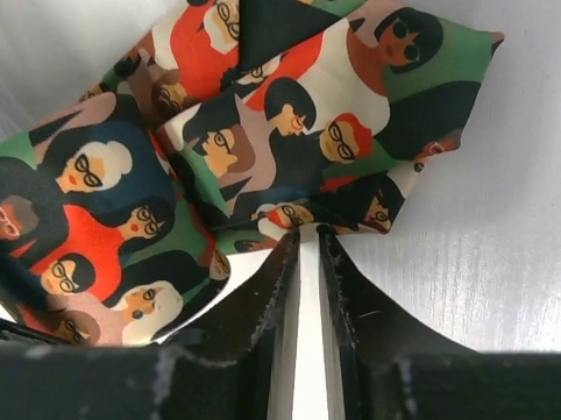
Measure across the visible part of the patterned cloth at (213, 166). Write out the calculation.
Actual span ≈ 14.6 cm
Edges: (13, 315), (422, 12)
Apparent span = √((422 - 13)² + (315 - 12)²) = 509 px
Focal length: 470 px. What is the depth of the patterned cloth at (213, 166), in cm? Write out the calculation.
Distance from the camera = focal length × actual span / apparent span = 470 × 14.6 / 509 = 13.5 cm
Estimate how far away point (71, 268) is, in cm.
13.9
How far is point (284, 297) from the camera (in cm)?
11.0
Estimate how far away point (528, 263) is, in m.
0.134
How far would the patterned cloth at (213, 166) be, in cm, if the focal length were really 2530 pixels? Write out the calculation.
Distance from the camera = focal length × actual span / apparent span = 2530 × 14.6 / 509 = 72.6 cm
